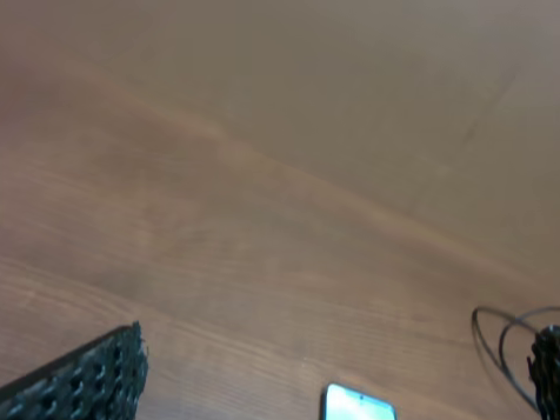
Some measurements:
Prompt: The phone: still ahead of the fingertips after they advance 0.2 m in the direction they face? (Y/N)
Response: N

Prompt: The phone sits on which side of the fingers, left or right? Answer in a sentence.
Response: To bring the tool in line with the phone, nudge it right.

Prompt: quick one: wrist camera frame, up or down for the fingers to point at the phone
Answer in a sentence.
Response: From the wrist cam's viewpoint, getting the tool on the phone means going down.

